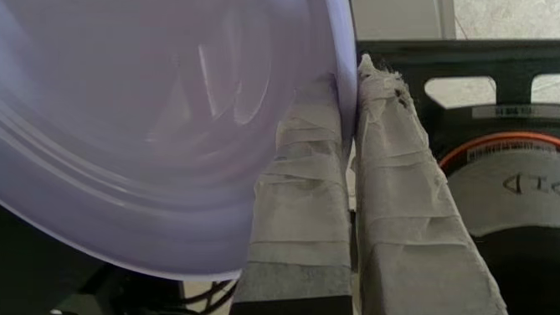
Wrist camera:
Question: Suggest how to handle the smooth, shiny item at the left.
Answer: Grip its rim gently but firmly.

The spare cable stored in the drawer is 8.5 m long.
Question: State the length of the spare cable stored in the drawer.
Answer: The spare cable is 8.5 m long.

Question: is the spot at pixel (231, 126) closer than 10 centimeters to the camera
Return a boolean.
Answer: false

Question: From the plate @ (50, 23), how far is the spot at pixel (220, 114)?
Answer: 7.8 centimeters

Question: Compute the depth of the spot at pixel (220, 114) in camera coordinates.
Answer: 20.3 centimeters

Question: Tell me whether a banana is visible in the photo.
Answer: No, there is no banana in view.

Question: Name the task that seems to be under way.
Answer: Picking up or moving a plate.

